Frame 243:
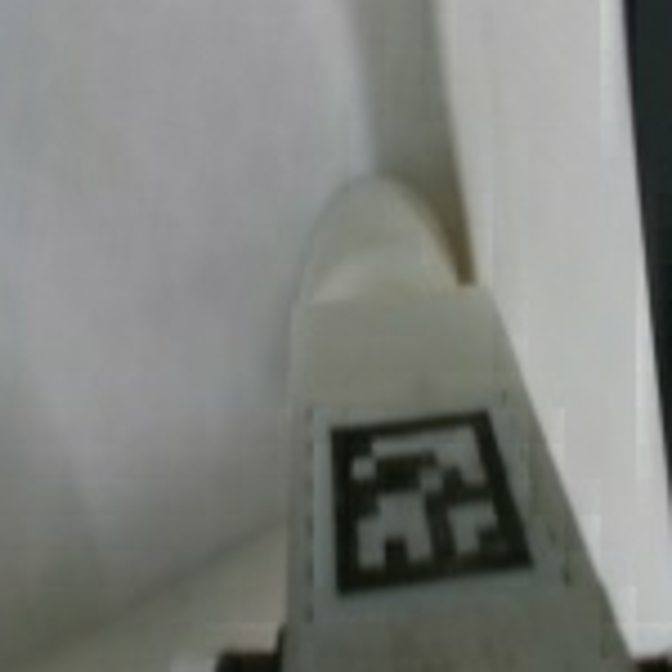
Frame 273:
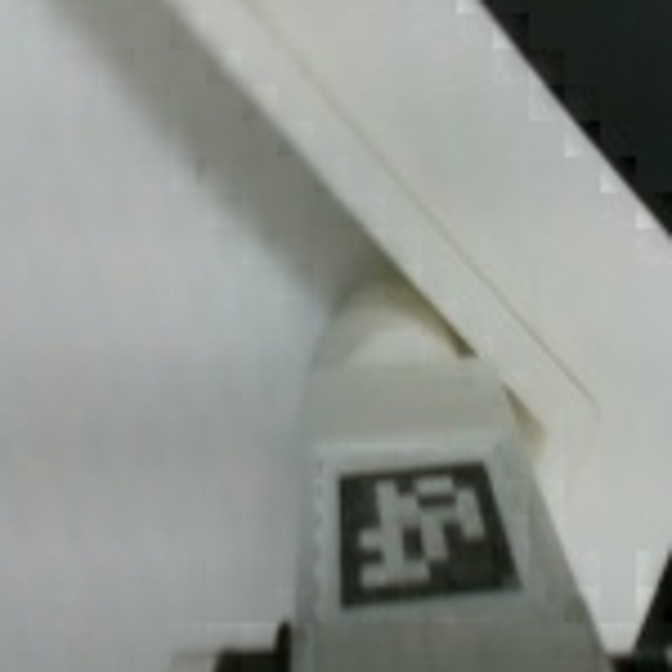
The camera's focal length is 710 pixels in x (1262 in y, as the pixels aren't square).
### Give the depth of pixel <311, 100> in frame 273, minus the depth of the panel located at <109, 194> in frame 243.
-3.0 cm.

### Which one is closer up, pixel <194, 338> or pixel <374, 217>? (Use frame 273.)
Pixel <374, 217>.

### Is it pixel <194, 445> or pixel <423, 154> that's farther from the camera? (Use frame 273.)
Pixel <194, 445>.

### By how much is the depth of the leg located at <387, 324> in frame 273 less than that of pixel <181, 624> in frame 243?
2.0 cm.

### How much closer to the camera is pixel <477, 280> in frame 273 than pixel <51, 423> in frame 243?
3.7 cm.

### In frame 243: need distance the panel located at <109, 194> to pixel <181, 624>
Approximately 5.1 cm.

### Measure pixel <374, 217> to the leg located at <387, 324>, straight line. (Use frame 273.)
Approximately 1.5 cm.

